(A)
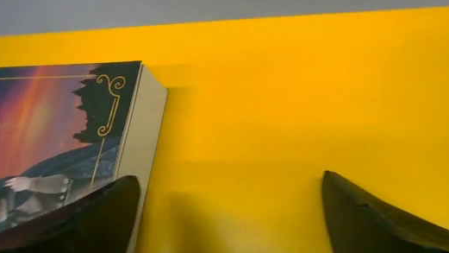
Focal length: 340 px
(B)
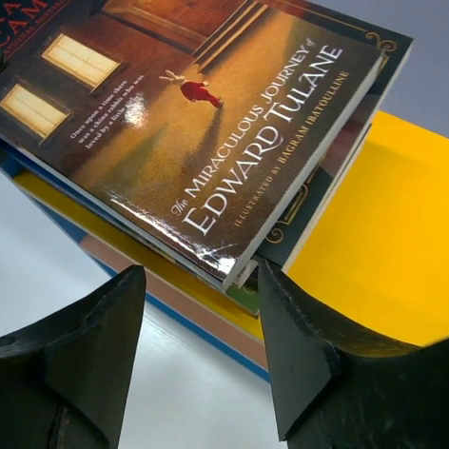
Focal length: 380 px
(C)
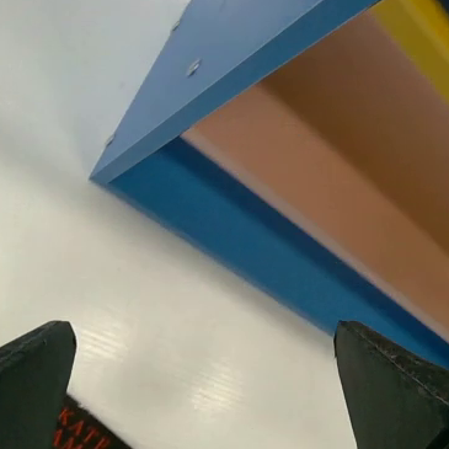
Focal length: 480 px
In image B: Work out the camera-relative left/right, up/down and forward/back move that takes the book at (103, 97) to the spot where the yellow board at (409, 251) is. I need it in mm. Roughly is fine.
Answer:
177mm to the right, 77mm down and 65mm forward
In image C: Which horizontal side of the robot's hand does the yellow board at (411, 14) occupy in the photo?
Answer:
right
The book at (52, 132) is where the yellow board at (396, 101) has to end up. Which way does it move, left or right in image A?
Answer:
left
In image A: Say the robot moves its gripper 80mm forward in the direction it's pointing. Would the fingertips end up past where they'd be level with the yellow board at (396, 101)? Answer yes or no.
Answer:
yes
